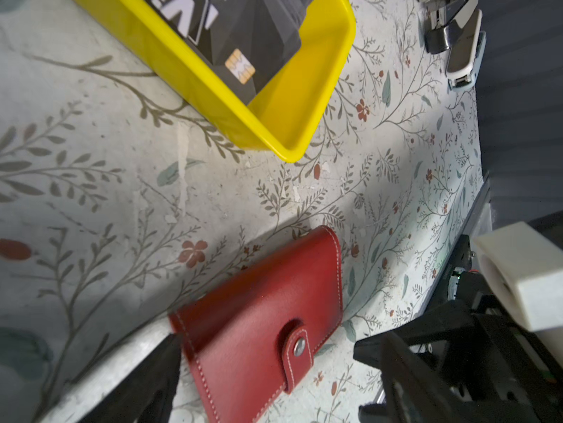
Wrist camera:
Question: gap between jaw tips and the credit cards at (252, 38)? Measure in cm. Number only.
Answer: 11.6

Question: Which way should I jog the tool to line it up with the yellow tray at (307, 120), left or right?
Answer: right

Question: How far forward until the jaws are level with the yellow tray at (307, 120)? Measure in cm. Number only.
Answer: 5.7

